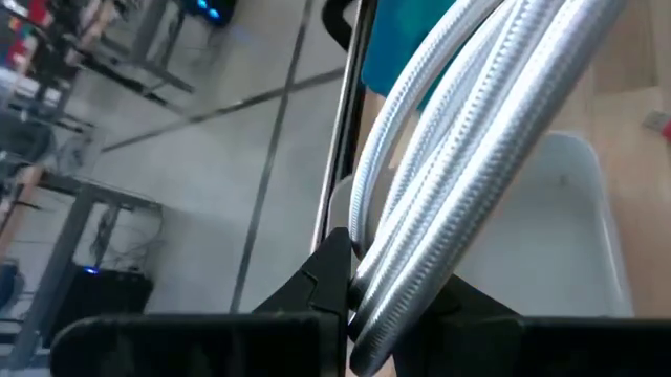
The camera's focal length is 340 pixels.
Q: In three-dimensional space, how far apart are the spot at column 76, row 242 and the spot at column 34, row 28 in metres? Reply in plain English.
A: The distance is about 1.9 metres.
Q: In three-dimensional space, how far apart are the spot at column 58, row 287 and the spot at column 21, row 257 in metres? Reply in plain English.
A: The distance is about 0.3 metres.
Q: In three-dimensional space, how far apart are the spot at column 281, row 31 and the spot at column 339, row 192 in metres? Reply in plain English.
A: The distance is about 2.5 metres.
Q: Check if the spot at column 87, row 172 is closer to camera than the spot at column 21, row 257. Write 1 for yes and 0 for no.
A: 0
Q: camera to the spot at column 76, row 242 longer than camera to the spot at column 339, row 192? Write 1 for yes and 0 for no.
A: 1
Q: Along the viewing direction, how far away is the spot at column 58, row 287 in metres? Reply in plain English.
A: About 2.2 metres.
